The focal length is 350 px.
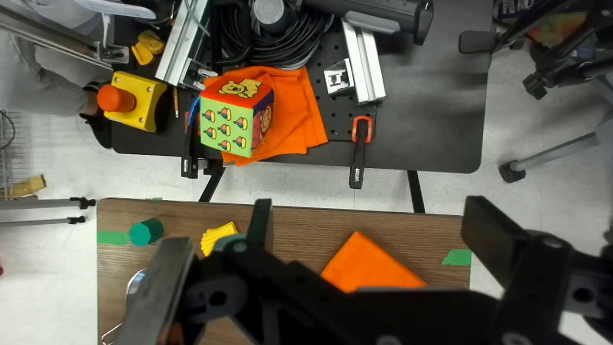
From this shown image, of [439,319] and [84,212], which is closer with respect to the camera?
[439,319]

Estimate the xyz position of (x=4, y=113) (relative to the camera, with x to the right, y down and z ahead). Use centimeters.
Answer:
(-129.1, -25.8, 149.2)

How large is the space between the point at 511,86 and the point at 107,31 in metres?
1.151

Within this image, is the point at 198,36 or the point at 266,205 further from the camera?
the point at 198,36

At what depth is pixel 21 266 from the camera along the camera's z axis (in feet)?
5.119

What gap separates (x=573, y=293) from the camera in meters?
0.115

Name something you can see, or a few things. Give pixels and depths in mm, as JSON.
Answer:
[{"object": "bench", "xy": [301, 230], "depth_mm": 581}]

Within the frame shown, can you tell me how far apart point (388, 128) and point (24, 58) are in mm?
872

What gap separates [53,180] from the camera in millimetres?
1488

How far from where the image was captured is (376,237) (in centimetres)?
56.1

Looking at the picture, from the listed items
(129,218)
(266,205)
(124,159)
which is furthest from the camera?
(124,159)

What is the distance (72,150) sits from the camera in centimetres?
146.7

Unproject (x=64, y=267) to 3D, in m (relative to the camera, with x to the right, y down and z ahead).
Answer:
(-1.060, 0.406, 1.527)

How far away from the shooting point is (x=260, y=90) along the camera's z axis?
1.655 ft

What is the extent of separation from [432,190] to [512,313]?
119.7cm

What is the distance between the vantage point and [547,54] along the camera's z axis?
485 mm

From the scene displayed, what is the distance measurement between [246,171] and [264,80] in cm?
79.4

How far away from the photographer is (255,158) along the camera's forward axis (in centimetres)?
58.0
